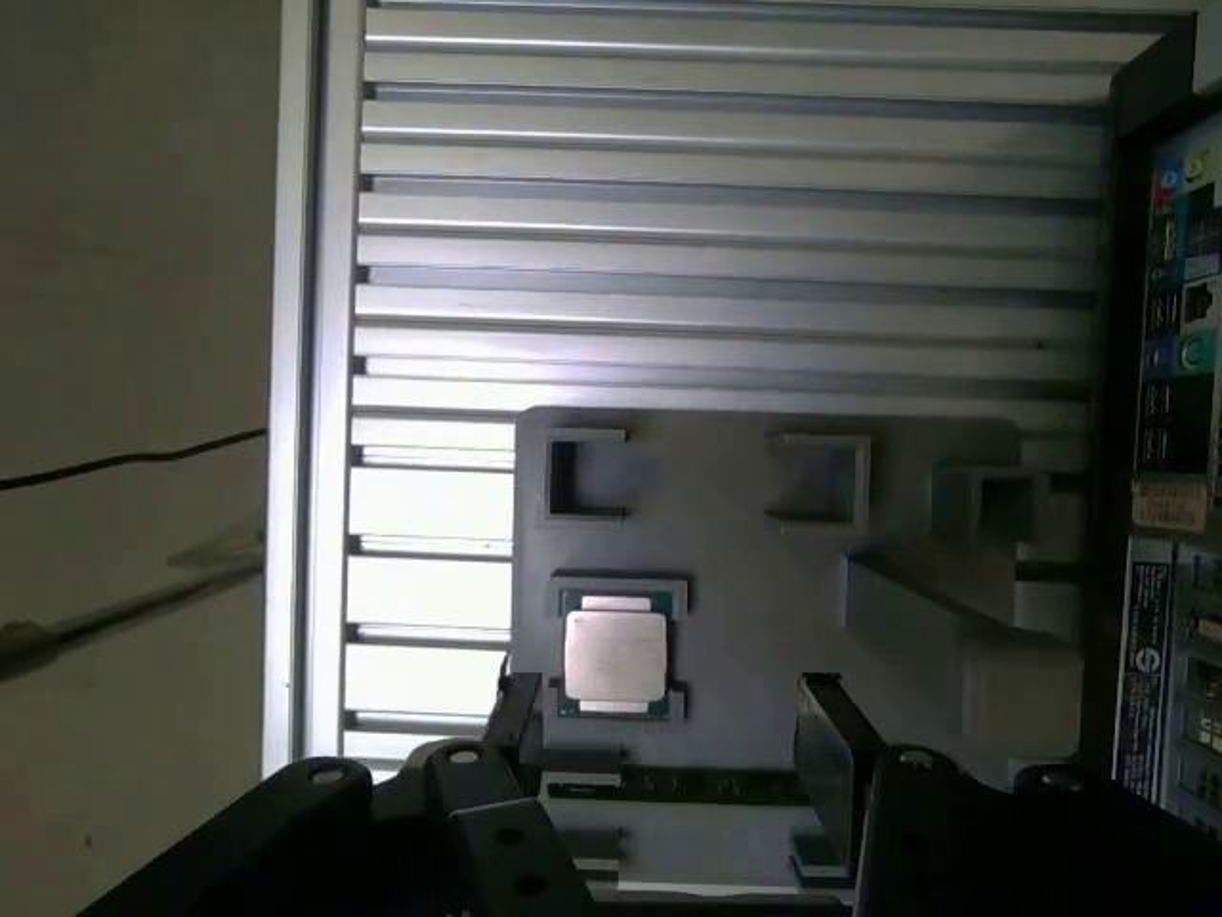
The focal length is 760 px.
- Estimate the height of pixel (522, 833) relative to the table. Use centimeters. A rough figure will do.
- 24 cm
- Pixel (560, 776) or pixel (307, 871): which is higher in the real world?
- pixel (307, 871)
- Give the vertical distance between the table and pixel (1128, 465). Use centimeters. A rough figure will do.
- 2 cm
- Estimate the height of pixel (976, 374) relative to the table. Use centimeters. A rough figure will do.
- 0 cm
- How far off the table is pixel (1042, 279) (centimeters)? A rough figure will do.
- 0 cm
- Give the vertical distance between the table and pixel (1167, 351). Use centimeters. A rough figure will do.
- 3 cm
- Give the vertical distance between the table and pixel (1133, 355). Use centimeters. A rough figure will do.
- 2 cm
